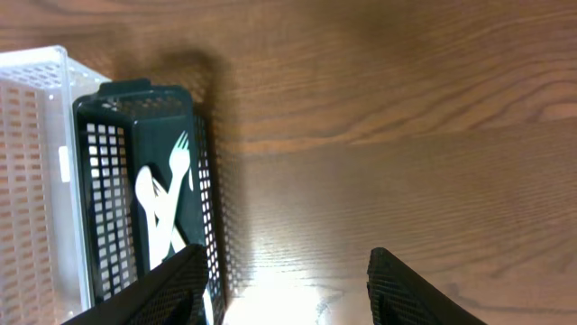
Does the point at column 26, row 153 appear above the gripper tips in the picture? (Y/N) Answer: Y.
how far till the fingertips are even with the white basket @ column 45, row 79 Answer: I'd say 28.1 centimeters.
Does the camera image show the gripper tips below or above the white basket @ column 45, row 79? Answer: In the camera image, the gripper tips are below the white basket @ column 45, row 79.
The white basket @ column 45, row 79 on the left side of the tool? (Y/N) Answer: Y
